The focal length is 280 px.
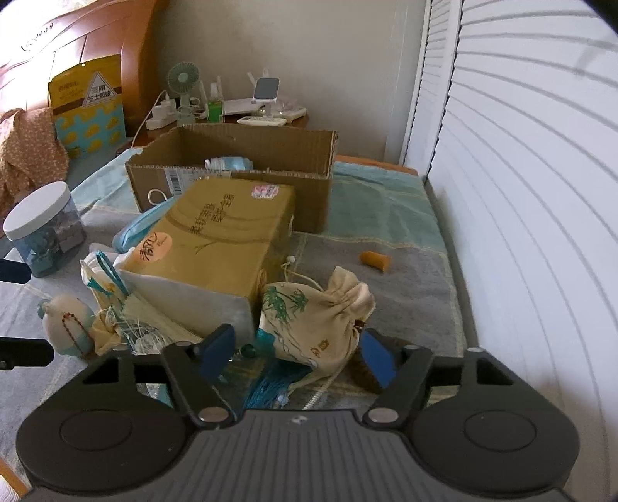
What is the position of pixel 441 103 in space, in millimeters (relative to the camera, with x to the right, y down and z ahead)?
(223, -256, 363)

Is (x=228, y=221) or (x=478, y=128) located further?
(x=478, y=128)

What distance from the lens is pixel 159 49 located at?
2.477 feet

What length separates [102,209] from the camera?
323 mm

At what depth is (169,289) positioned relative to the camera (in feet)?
0.53

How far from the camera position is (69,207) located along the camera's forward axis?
24.5 centimetres

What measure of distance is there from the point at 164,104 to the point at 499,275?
0.96 meters

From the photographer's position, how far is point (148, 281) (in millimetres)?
162

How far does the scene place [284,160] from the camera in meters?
0.37

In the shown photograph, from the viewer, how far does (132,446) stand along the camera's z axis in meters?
0.04

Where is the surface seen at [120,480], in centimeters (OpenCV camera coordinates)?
(-3.1, 3.7, 3.2)

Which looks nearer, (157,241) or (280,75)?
(157,241)

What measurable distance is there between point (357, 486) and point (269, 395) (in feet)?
0.45

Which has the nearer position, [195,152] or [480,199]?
[480,199]

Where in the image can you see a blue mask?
[228,164]

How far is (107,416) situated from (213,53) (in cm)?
108.7

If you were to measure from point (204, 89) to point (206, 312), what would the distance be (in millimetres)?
957

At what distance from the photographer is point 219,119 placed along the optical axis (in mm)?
748
